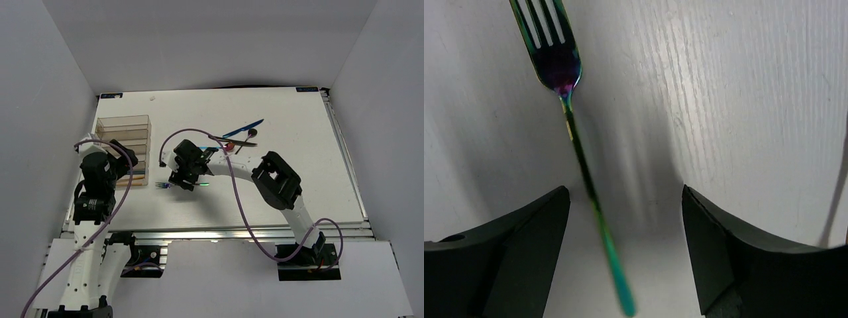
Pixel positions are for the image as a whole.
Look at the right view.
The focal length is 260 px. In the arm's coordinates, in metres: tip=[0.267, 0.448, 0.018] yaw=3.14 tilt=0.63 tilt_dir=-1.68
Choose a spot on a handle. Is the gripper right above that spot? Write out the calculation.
Handle: pixel (586, 179)
Spot straight below the gripper: (625, 190)
Error right in the image ≈ -0.022 m
Error up in the image ≈ 0.007 m
Image right, in the arm's axes = (cos(yaw), sin(yaw)) = (cos(3.14), sin(3.14)) = (-1.000, 0.002)
Image up, in the arm's axes = (-sin(yaw), cos(yaw)) = (-0.002, -1.000)
Move = error right * image right + error up * image up = -0.022 * (-1.000, 0.002) + 0.007 * (-0.002, -1.000) = (0.022, -0.007) m
Target = tip + move = (0.267, 0.448) + (0.022, -0.007) = (0.289, 0.441) m
Length of the move = sqrt(0.022^2 + (-0.007)^2) = 0.023 m
Lined up (within 0.02 m)? 0.023 >= 0.02, so no
